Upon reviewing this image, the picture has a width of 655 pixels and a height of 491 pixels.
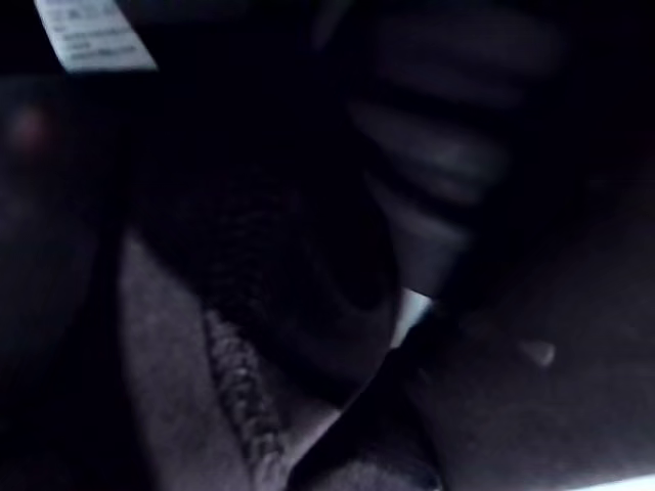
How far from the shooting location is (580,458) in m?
0.072

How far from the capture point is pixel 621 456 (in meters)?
0.073

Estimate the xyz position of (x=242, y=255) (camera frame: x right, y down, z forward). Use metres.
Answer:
(-0.017, 0.000, 0.057)

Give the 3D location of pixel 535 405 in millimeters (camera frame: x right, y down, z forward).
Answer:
(54, 40, 83)

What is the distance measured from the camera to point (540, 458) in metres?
0.066

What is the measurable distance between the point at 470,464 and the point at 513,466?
0.015 metres

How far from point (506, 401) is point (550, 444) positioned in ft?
0.055

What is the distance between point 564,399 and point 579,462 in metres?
0.015

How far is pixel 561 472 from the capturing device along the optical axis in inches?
2.63

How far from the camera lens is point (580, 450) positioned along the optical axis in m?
0.072

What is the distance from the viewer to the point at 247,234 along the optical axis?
62 millimetres

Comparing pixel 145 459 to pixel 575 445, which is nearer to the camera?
pixel 145 459

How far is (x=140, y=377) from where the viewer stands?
0.045 meters

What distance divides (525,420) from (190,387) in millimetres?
79

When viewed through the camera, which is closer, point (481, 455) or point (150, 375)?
point (150, 375)

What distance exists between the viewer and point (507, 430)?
74 mm
